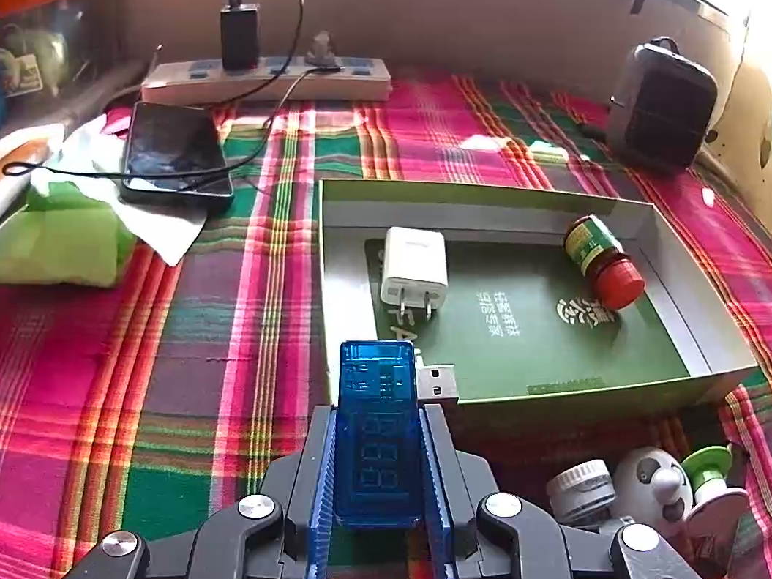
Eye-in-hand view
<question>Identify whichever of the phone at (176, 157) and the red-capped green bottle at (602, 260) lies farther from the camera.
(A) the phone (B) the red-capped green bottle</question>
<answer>(A)</answer>
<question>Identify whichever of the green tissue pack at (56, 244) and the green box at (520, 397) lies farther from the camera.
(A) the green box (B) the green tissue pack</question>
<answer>(B)</answer>
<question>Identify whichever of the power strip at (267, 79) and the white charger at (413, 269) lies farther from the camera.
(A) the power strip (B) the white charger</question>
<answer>(A)</answer>
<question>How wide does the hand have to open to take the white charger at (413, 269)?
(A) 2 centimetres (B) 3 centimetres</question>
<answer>(B)</answer>
